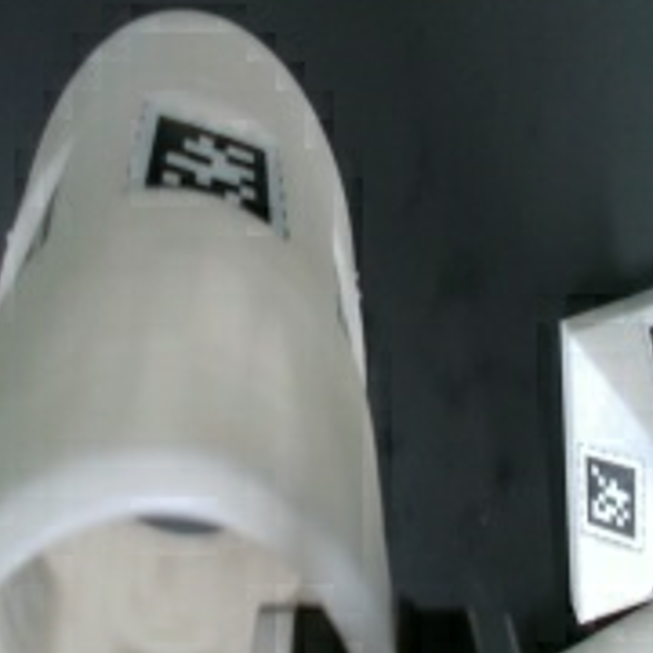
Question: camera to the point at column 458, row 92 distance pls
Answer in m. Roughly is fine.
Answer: The distance between the lens and the point at column 458, row 92 is 0.24 m.

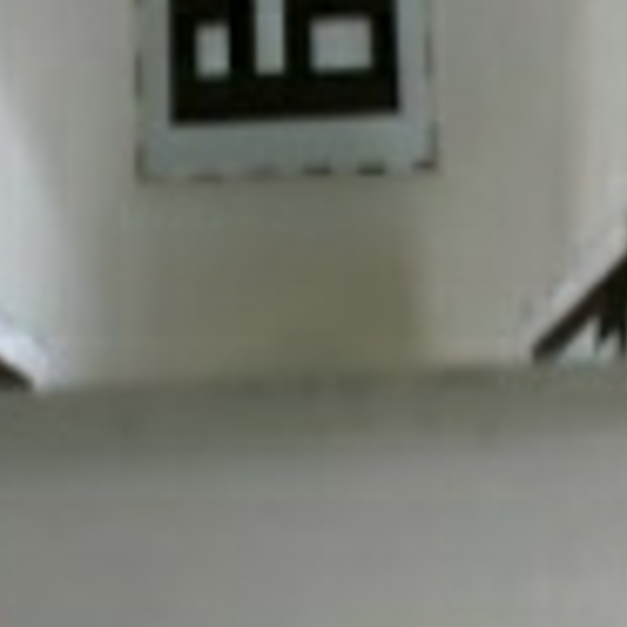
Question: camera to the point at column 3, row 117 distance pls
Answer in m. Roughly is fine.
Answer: The distance between the lens and the point at column 3, row 117 is 0.09 m.

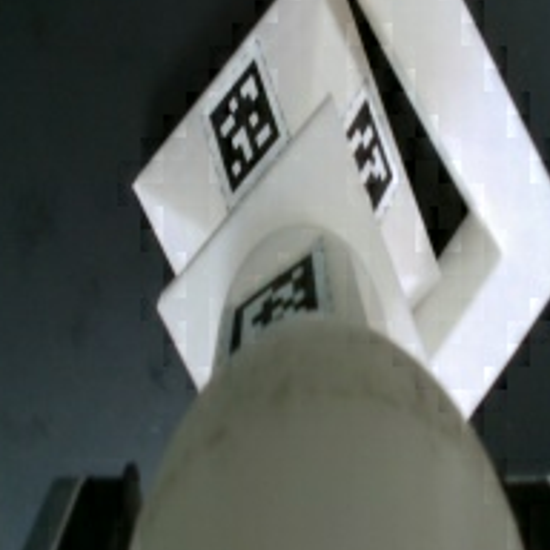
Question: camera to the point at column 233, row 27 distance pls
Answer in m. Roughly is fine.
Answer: The distance between the lens and the point at column 233, row 27 is 0.17 m.

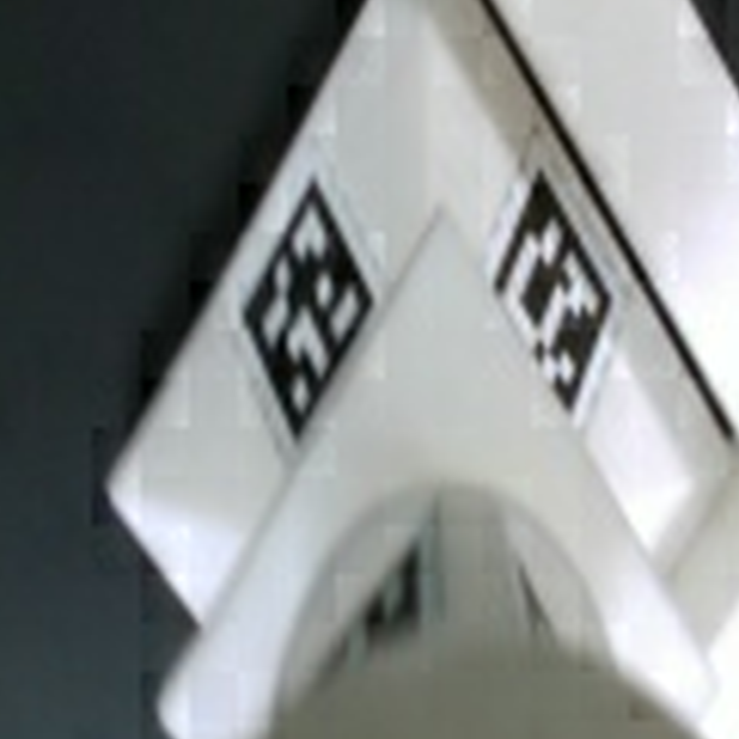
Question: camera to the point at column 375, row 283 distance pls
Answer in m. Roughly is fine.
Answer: The distance between the lens and the point at column 375, row 283 is 0.17 m.

